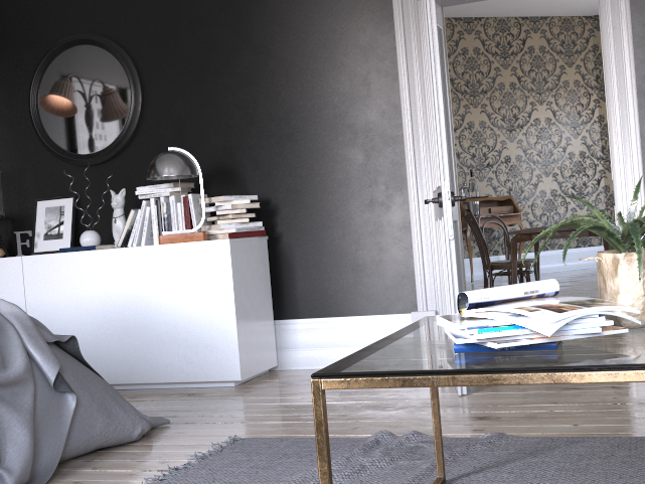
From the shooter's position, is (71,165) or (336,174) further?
(71,165)

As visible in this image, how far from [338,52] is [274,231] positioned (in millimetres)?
1231

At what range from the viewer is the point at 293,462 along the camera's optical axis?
342 centimetres

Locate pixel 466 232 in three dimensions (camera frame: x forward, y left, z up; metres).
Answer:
(12.40, -2.01, 0.13)

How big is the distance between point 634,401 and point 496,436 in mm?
876

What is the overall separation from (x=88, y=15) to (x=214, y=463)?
391 cm

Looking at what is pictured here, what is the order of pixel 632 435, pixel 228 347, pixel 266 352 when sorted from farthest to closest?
pixel 266 352 → pixel 228 347 → pixel 632 435

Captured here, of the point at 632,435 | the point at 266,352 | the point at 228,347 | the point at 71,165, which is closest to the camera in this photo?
the point at 632,435

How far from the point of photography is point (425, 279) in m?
5.53

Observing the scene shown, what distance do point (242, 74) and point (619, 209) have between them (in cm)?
256

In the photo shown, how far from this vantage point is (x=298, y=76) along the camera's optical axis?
5.78 meters

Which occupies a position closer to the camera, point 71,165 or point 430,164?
point 430,164

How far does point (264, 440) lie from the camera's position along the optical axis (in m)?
3.84

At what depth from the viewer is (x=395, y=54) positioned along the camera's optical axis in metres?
5.55

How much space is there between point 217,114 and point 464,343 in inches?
166

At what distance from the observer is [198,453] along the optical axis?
373 centimetres

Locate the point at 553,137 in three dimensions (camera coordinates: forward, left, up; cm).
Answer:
(1356, -354, 160)

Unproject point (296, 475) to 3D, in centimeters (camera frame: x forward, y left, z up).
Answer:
(321, 9, -84)

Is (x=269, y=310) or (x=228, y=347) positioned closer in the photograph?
(x=228, y=347)

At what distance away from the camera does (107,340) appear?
5.58m

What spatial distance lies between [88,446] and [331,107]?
2780 millimetres

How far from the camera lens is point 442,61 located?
608 centimetres

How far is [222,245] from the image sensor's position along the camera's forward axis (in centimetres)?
528
